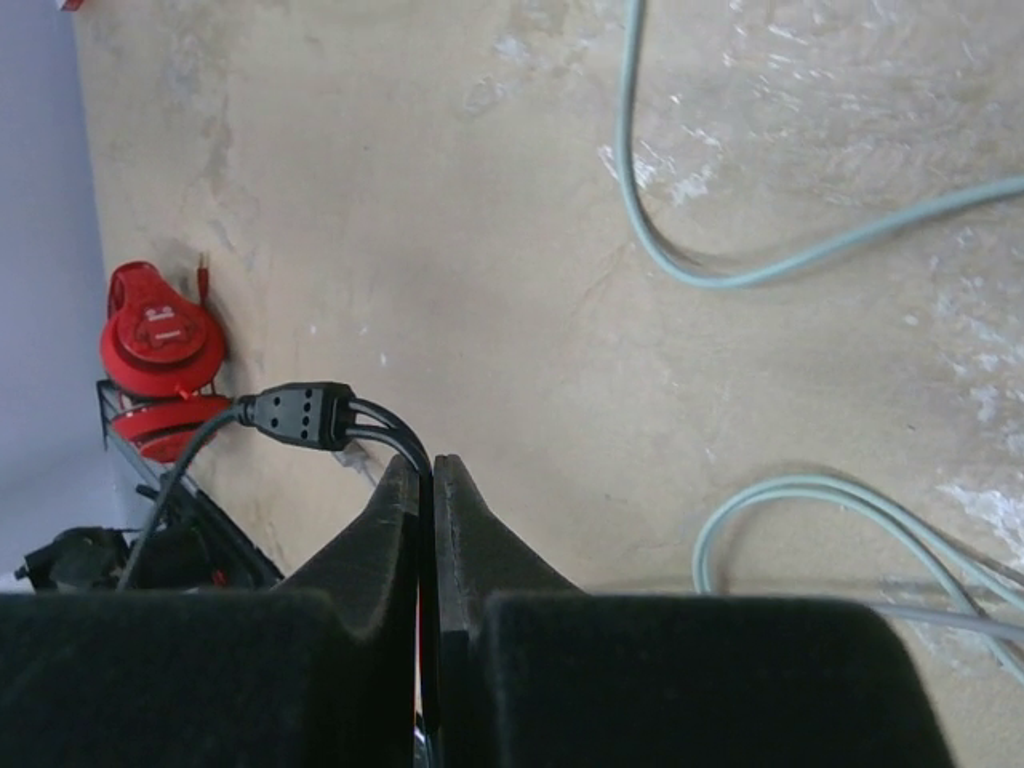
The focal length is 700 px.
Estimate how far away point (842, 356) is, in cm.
20.9
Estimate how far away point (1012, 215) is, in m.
0.171
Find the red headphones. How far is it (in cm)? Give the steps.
Pixel: (160, 344)
Edges: (104, 365), (223, 358)
Size in pixels = sqrt((223 - 104)^2 + (365 - 358)^2) = 119 px
Real size ≈ 8.3 cm
Depth = focal length * real size / size in pixels = 700 * 8.3 / 119 = 48.8 cm
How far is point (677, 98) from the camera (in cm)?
22.8
